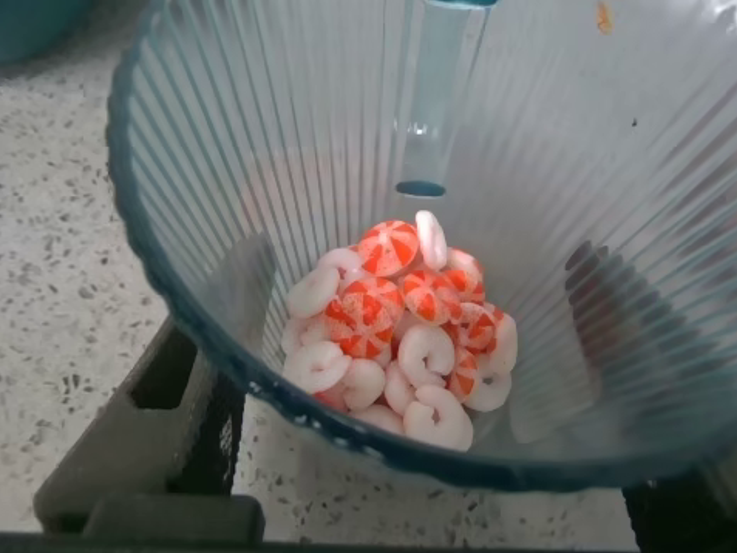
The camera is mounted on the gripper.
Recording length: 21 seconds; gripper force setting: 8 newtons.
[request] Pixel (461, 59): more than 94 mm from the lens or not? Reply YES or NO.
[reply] YES.
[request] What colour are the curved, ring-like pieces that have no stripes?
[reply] The curved pieces are white.
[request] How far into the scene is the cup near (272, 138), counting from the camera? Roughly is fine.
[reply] 123 mm.
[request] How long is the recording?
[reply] The recording is 21 seconds long.
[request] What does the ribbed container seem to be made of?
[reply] Clear plastic or glass
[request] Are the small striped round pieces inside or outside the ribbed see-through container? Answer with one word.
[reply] Inside
